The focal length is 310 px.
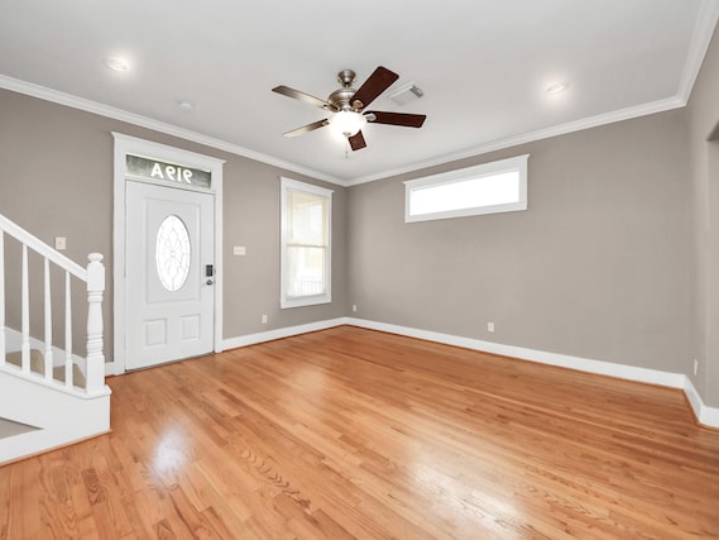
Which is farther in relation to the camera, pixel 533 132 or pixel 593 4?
pixel 533 132

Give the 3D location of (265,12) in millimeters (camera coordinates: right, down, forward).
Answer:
(-602, -1652, 1971)

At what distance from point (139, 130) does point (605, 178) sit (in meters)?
5.14

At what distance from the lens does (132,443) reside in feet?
6.60

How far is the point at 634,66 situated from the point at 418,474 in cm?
347

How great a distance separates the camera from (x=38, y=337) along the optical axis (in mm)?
2764

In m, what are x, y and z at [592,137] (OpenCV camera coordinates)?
(2.56, -1.46, 3.47)

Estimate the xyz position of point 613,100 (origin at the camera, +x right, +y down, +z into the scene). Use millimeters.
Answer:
(2452, -1637, 3054)

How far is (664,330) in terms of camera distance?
122 inches

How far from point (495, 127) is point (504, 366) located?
2.80 m

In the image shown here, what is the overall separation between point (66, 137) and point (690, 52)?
5384 millimetres

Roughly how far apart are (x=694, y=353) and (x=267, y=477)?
12.0 ft

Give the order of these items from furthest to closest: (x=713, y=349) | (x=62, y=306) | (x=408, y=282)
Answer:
(x=408, y=282) → (x=62, y=306) → (x=713, y=349)

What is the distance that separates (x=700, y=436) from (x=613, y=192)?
2.31 metres

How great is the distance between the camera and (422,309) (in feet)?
16.0

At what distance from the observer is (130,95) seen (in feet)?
9.60

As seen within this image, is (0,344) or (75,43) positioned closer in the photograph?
(0,344)

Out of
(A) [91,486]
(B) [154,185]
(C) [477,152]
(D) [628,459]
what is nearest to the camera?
(A) [91,486]

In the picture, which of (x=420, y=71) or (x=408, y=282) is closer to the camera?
(x=420, y=71)

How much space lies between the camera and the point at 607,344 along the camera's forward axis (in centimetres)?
339

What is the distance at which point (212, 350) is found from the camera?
3.99 metres

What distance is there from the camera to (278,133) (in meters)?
3.77

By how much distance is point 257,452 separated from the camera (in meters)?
1.95
